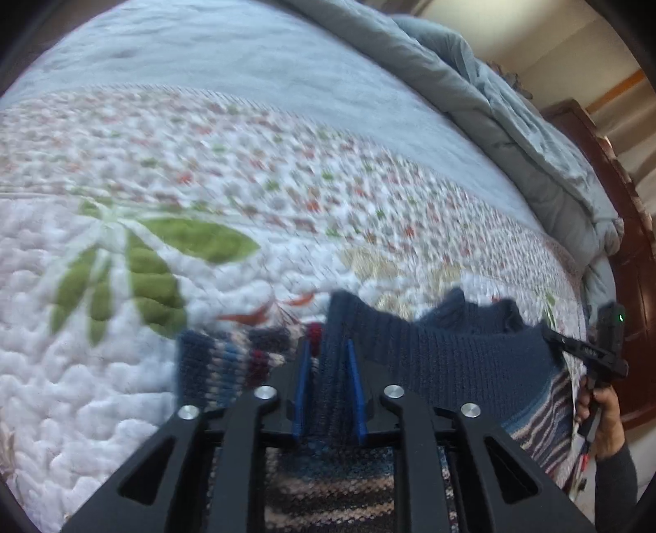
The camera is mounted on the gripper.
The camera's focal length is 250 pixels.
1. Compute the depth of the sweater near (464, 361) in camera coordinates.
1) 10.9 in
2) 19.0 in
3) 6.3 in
3) 6.3 in
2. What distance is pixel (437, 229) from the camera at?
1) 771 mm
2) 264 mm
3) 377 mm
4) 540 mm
2) 264 mm
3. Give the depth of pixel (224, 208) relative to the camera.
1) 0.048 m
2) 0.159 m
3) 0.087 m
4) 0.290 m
2) 0.159 m
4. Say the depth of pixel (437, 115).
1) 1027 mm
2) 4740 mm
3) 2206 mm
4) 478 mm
4) 478 mm
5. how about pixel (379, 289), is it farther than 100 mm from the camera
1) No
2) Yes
2) Yes
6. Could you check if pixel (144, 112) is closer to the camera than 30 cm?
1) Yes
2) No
1) Yes
